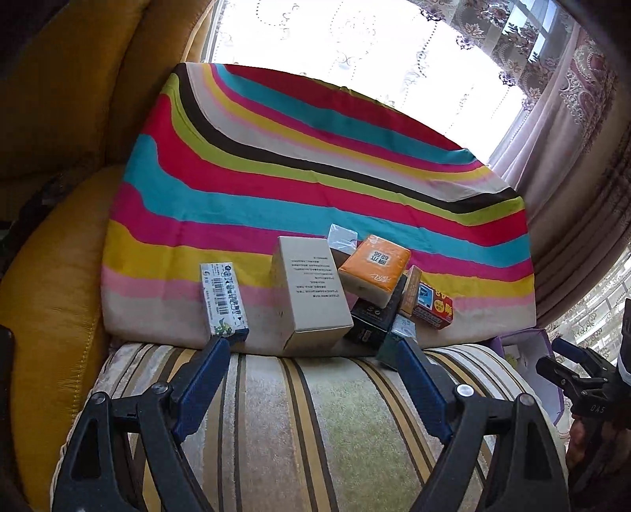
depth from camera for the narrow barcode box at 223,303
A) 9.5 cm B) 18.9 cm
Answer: B
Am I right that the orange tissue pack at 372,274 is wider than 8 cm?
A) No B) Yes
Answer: A
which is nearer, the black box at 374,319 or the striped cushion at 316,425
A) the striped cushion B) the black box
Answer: A
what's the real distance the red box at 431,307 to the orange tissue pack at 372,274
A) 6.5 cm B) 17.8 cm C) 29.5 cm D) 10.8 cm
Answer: D
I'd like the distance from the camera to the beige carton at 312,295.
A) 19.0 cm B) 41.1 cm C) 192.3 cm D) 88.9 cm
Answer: A
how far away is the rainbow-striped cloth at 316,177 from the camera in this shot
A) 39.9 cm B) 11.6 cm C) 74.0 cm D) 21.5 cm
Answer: A
